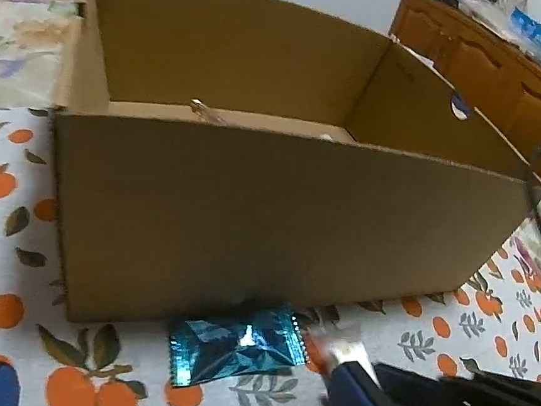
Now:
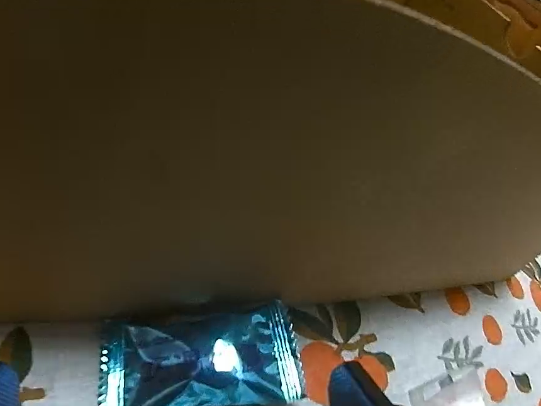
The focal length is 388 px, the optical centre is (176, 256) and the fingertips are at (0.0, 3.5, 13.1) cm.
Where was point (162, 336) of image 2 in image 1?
[212, 325]
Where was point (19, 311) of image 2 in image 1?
[116, 311]
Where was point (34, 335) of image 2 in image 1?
[120, 330]
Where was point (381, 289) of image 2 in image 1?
[358, 297]
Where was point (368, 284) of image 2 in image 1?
[350, 294]
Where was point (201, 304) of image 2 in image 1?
[237, 304]
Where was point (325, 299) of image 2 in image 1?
[315, 303]
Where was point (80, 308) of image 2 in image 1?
[156, 308]
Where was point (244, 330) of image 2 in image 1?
[265, 321]
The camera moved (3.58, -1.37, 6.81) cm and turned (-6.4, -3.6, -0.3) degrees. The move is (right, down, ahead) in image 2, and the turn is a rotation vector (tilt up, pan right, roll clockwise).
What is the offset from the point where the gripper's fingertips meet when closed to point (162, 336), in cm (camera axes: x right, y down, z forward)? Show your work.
Match in image 1: (212, 325)
Lens distortion: small
Corrected for the turn = (212, 325) rotated by (6.4, 3.6, 0.3) degrees = (236, 282)
Shift in x = 236 - 162 = 74 px
Pixels from centre = 236 - 176 = 60 px
Depth = (focal length * move right - pixels from centre * move ahead) / shift = (388 * 3.58 - 60 * 6.81) / 74 = (1389.04 - 408.6) / 74 = 980.44 / 74 = 13.2 cm
Right of the camera = (x - centre x) * depth / focal length = (162 - 176) * 13.2 / 388 = -0.5 cm
Down from the camera = (y - centre y) * depth / focal length = (336 - 256) * 13.2 / 388 = 2.7 cm
From the fingertips = (right, down, depth) - fingertips = (-0.5, 2.7, 13.2) - (0.0, 3.5, 13.1) = (-0.5, -0.8, 0.1) cm
Between the fingers? yes
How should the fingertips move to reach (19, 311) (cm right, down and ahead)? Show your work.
Match in image 1: (116, 311)
Lens distortion: large, but it mostly cancels out here
Corrected for the turn = (116, 311) rotated by (6.4, 3.6, 0.3) degrees = (141, 267)
Shift in x = 141 - 19 = 122 px
Pixels from centre = 141 - 176 = -35 px
Depth = (focal length * move right - pixels from centre * move ahead) / shift = (388 * 3.58 - (-35) * 6.81) / 122 = (1389.04 - (-238.35)) / 122 = 1627.39 / 122 = 13.3 cm
Right of the camera ≈ -5.8 cm
Down from the camera ≈ 2.1 cm
From the fingertips = (right, down, depth) - fingertips = (-5.8, 2.1, 13.3) - (0.0, 3.5, 13.1) = (-5.8, -1.4, 0.2) cm
Between the fingers? no
